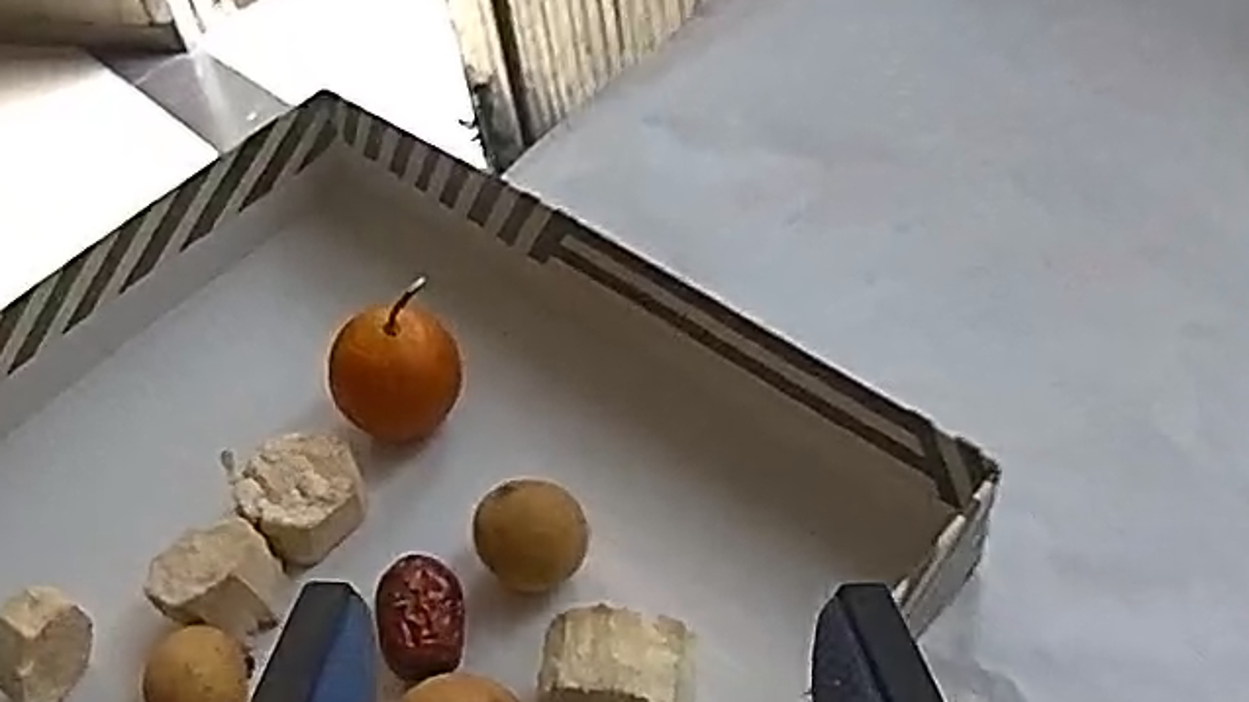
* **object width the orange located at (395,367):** 33 millimetres
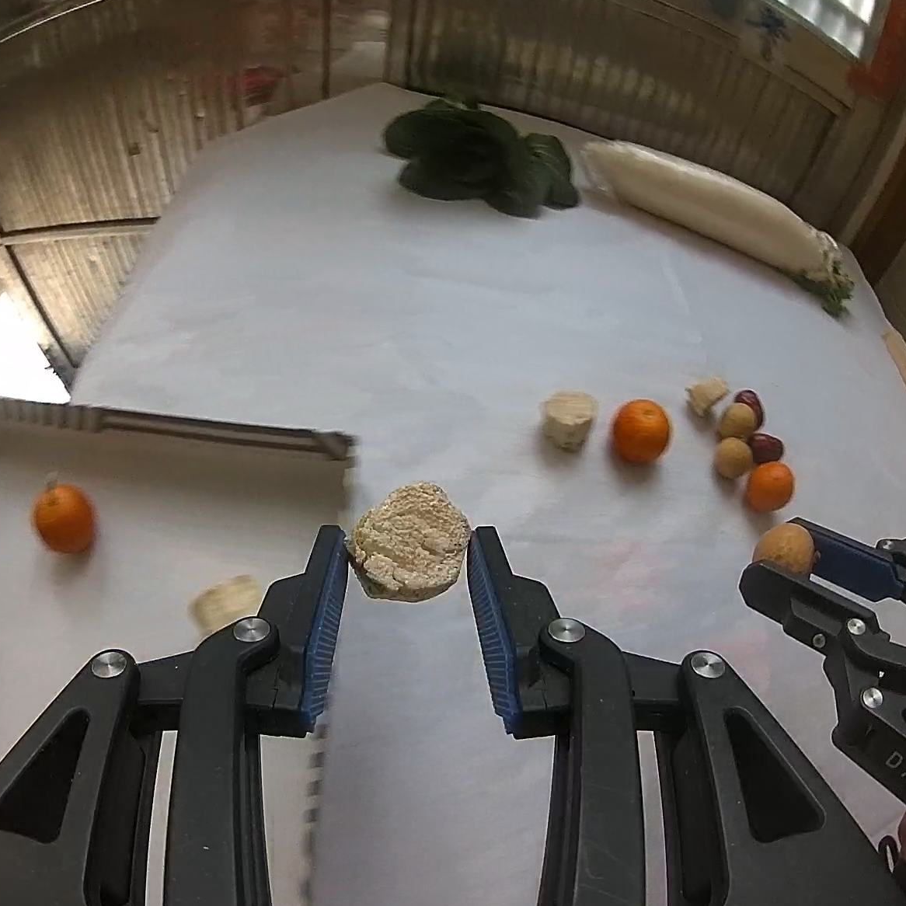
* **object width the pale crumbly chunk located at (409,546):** 30 millimetres
